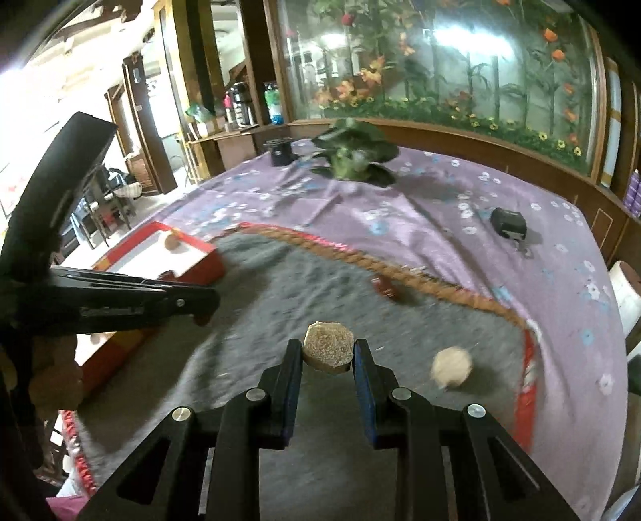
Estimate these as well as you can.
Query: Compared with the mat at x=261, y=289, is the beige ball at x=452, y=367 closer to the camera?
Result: Yes.
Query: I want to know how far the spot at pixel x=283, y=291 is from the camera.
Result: Around 23.8 centimeters.
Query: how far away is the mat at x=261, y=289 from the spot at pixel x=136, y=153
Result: roughly 451.0 centimeters
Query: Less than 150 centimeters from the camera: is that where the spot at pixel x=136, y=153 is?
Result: No.
